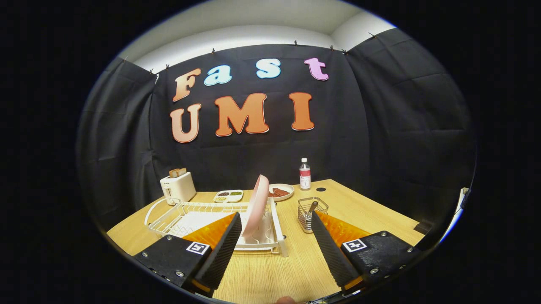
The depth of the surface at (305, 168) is 672mm.
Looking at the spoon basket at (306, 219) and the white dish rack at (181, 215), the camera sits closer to the spoon basket.
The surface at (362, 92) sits 796mm from the camera.
